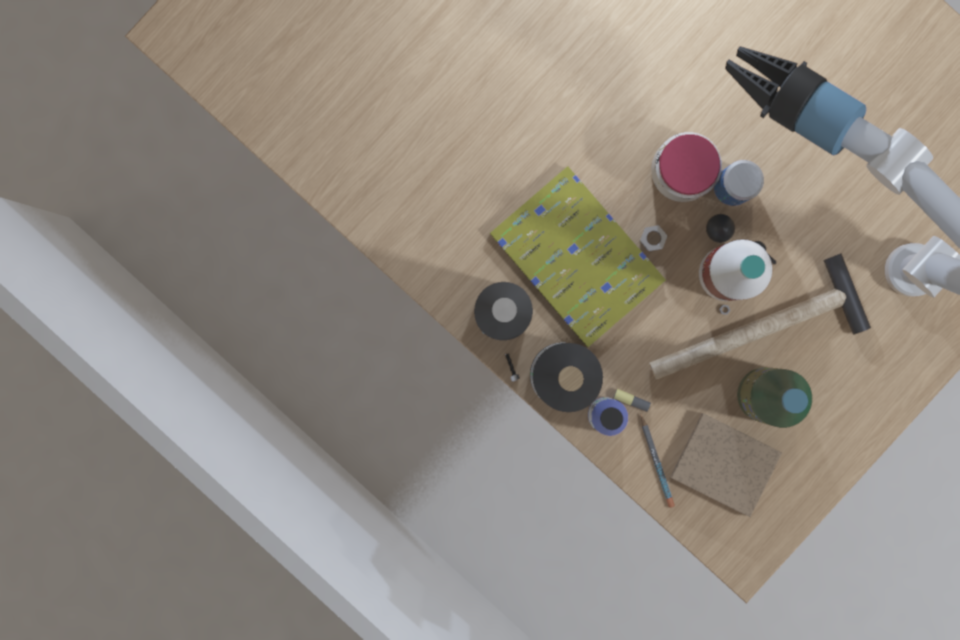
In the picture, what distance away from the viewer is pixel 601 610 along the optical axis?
3.790m

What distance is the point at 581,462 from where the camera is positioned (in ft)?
12.442

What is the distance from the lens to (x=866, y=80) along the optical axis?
308.0 cm

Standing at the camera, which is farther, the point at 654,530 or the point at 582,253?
the point at 654,530

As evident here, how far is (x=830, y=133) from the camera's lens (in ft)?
8.891

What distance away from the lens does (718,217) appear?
304.5cm

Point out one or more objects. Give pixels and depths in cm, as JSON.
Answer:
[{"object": "bottle", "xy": [775, 396], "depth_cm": 284.2}, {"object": "can", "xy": [739, 183], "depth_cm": 294.5}]

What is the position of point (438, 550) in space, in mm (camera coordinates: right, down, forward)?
(-70, 389, 3791)

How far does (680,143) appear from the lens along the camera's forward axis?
117.12 inches

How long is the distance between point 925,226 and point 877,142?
40.5cm

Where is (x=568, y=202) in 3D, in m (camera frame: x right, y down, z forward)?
(0.121, -0.160, 3.061)

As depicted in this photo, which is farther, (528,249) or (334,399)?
(334,399)

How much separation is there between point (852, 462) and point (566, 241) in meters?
0.496

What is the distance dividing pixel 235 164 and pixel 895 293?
1238mm

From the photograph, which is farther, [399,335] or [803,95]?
[399,335]

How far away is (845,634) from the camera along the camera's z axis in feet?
12.435

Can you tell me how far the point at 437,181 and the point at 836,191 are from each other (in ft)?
1.795

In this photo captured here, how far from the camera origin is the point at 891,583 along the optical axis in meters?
3.791
